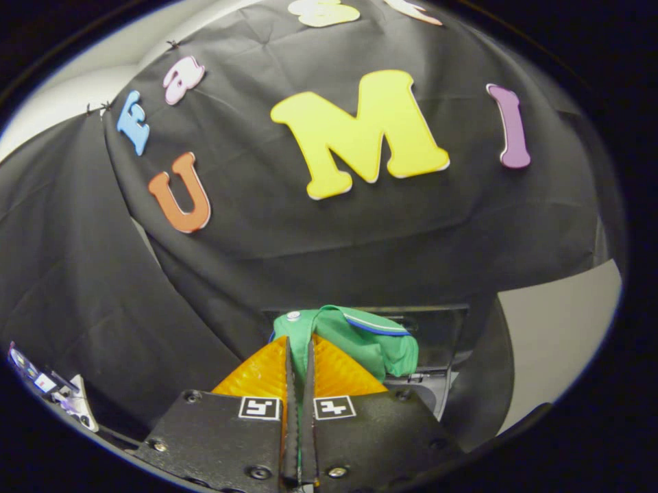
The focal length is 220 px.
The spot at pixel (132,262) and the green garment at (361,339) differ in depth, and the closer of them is the green garment at (361,339).
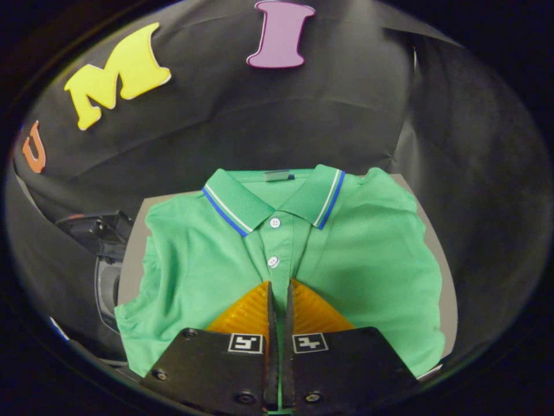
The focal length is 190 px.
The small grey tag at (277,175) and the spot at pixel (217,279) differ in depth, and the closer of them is the spot at pixel (217,279).
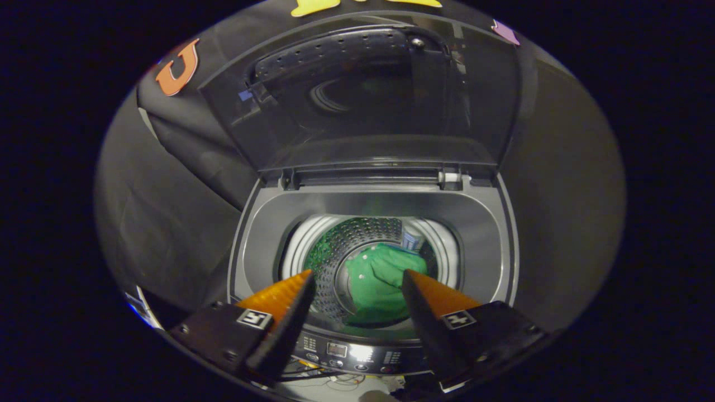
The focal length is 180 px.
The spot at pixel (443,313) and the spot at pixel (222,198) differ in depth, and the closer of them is the spot at pixel (443,313).
